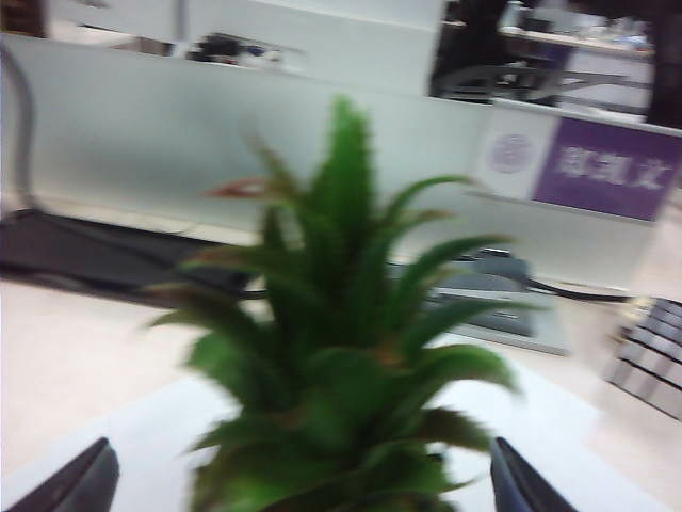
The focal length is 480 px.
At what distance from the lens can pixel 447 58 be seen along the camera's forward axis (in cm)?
54.5

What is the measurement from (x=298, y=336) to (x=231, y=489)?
47mm

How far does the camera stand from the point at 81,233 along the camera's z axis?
465 mm

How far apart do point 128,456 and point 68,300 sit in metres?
0.17

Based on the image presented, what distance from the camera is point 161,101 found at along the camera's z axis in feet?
1.53

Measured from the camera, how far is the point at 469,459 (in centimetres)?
30.1

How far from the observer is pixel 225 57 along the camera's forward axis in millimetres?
575

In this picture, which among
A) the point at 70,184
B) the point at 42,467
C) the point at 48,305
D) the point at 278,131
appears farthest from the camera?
the point at 70,184

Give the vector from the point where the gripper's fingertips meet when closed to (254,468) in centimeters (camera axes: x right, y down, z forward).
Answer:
(-1.8, 2.5, 4.6)

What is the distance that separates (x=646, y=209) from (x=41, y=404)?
0.50 metres

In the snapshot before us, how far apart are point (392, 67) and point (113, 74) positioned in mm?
285

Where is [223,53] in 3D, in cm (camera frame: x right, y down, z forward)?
(-14.6, -23.6, 57.3)

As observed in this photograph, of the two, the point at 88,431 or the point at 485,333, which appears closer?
the point at 88,431

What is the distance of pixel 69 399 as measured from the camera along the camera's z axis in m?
0.30

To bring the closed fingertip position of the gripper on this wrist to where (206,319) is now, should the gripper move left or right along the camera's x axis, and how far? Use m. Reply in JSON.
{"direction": "left", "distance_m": 0.033}

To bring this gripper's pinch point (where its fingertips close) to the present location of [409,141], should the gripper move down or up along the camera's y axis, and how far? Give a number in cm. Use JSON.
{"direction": "up", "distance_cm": 14.2}

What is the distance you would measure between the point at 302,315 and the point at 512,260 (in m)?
0.30

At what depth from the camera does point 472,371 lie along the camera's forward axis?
0.15 m

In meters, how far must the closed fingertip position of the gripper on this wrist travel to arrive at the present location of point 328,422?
0.05

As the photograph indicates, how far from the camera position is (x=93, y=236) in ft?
1.51

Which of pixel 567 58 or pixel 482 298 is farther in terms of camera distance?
pixel 567 58

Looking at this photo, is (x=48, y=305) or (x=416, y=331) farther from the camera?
(x=48, y=305)

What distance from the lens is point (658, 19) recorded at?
1.66 m

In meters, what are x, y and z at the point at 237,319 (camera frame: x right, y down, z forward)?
(-0.033, 0.020, 0.146)

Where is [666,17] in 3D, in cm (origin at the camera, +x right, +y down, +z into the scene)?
(109.3, -81.1, 165.2)

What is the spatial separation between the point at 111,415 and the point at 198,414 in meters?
0.05

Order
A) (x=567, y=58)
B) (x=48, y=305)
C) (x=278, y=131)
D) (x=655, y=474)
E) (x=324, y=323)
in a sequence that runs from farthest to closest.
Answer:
(x=567, y=58) → (x=278, y=131) → (x=48, y=305) → (x=655, y=474) → (x=324, y=323)
